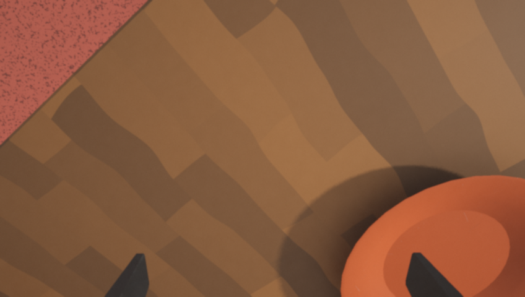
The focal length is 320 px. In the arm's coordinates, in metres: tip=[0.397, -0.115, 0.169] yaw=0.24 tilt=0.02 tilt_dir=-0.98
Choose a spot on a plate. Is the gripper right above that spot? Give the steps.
Plate: pixel (450, 237)
Where the gripper would land: (267, 155)
Error right in the picture ≈ 0.147 m
Error up in the picture ≈ -0.071 m
Picture right, in the arm's axes = (cos(yaw), sin(yaw)) = (cos(0.24), sin(0.24)) = (0.971, 0.238)
Picture up, in the arm's axes = (-sin(yaw), cos(yaw)) = (-0.238, 0.971)
Move = error right * picture right + error up * picture up = 0.147 * (0.971, 0.238) + (-0.071) * (-0.238, 0.971) = (0.160, -0.034) m
New position = tip + move = (0.397, -0.115) + (0.160, -0.034) = (0.557, -0.149) m
Length of the move = sqrt(0.160^2 + (-0.034)^2) = 0.164 m
Lined up (within 0.02 m)? 0.164 >= 0.02, so no
